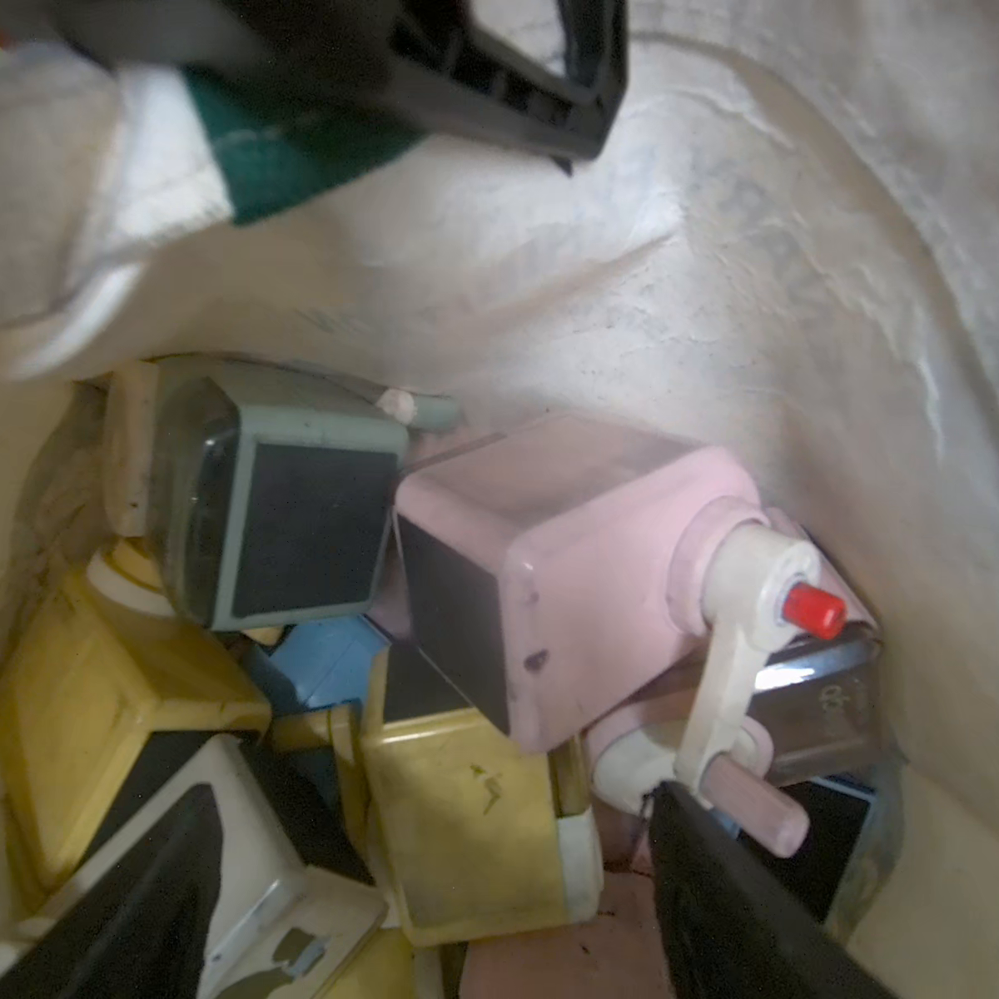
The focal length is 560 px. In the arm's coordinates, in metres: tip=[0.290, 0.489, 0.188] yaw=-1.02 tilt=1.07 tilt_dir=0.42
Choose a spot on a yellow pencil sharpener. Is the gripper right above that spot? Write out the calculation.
Yellow pencil sharpener: at (460, 814)
Going straight down, the gripper lands at: (364, 853)
Offset right in the picture: about 0.023 m
Offset up in the picture: about 0.008 m
Picture right, in the arm's axes = (cos(yaw), sin(yaw)) = (cos(-1.02), sin(-1.02)) = (0.523, -0.852)
Picture up, in the arm's axes = (-sin(yaw), cos(yaw)) = (0.852, 0.523)
Move = offset right * picture right + offset up * picture up = 0.023 * (0.523, -0.852) + 0.008 * (0.852, 0.523) = (0.019, -0.015) m
Target = tip + move = (0.290, 0.489) + (0.019, -0.015) = (0.309, 0.474) m
Length of the move = sqrt(0.019^2 + (-0.015)^2) = 0.024 m
Lined up (within 0.02 m)? 0.024 >= 0.02, so no
